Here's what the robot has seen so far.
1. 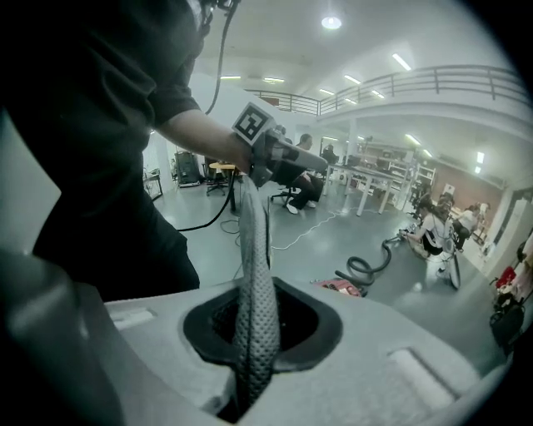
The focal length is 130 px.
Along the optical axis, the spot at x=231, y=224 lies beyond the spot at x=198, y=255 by 1.4 feet.
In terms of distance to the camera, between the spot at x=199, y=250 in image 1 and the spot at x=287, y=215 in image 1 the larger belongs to the spot at x=287, y=215 in image 1.
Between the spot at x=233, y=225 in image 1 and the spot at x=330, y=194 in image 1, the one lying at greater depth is the spot at x=330, y=194 in image 1.
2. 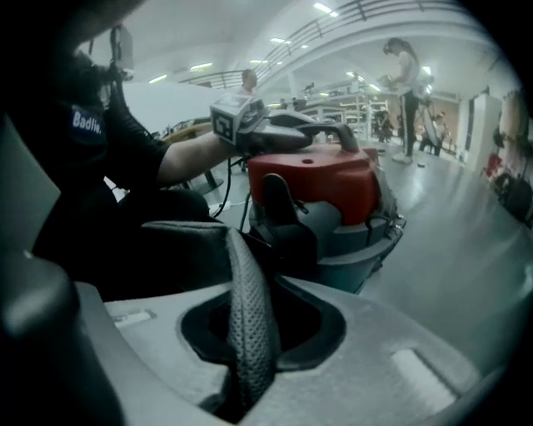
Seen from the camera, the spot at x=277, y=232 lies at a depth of 0.4 feet.
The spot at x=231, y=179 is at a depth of 5.0 feet.
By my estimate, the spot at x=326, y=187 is 0.4 feet from the camera.
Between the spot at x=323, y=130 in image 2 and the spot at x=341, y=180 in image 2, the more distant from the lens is the spot at x=323, y=130 in image 2.
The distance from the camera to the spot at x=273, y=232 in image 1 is 4.5 feet.
